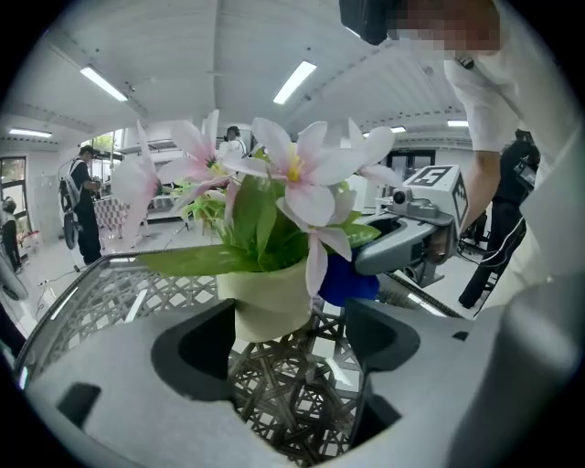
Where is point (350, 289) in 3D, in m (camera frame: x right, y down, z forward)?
(0.059, 0.059, 0.130)

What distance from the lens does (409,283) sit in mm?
207

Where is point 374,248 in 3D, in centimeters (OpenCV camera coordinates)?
(7.8, 1.6, 12.2)

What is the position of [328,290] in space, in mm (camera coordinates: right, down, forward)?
(38, 62, 139)

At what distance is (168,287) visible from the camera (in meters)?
0.170

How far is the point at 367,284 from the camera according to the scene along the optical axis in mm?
126

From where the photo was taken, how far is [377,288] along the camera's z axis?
0.129 meters

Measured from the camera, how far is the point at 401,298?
18.2 cm

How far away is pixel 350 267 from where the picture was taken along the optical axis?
0.422ft

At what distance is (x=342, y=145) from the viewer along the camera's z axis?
3.501 meters

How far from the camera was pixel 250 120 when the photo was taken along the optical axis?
10.716ft

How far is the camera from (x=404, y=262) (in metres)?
0.115
